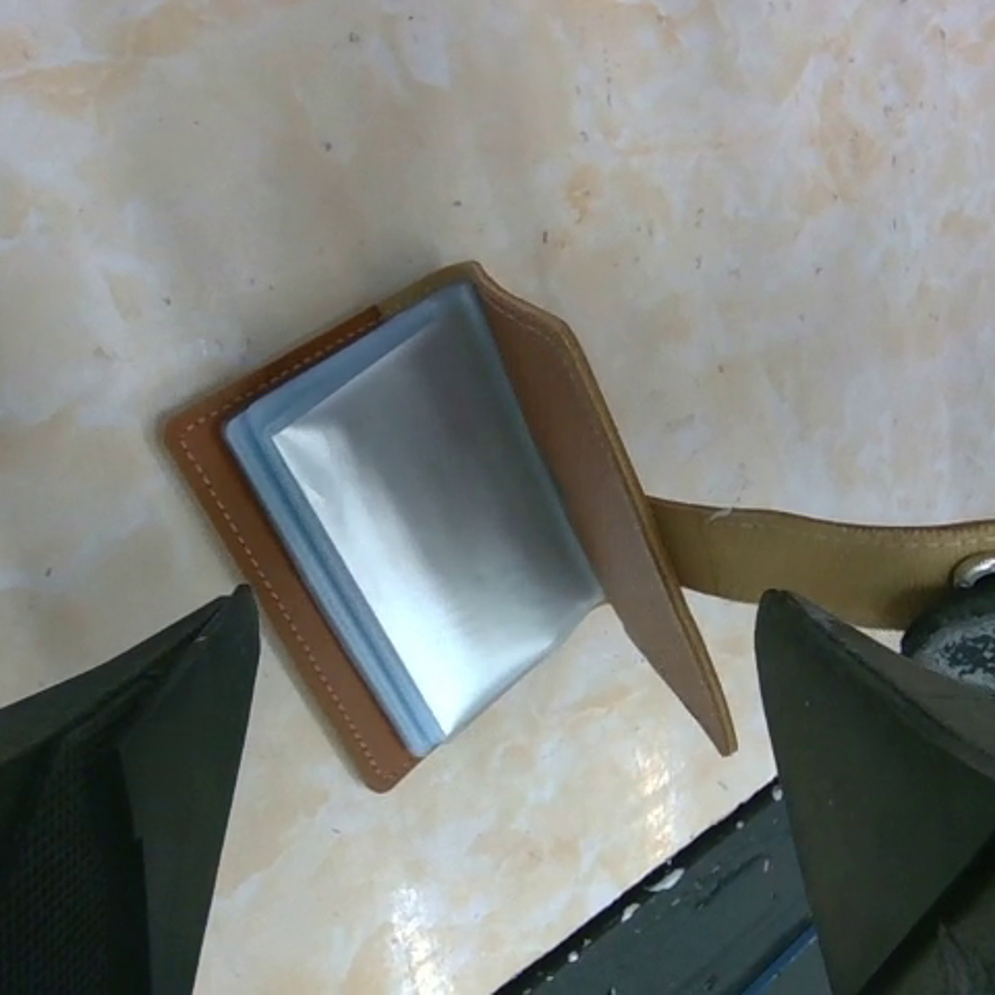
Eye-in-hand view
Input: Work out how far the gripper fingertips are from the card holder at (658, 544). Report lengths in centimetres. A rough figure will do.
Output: About 3 centimetres from the card holder at (658, 544).
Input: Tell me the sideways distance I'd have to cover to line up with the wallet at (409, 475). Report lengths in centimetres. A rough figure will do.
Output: Best guess: 2 centimetres to the left.
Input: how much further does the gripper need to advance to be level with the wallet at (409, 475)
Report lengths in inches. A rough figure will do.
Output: Roughly 2 inches ahead of the tips.
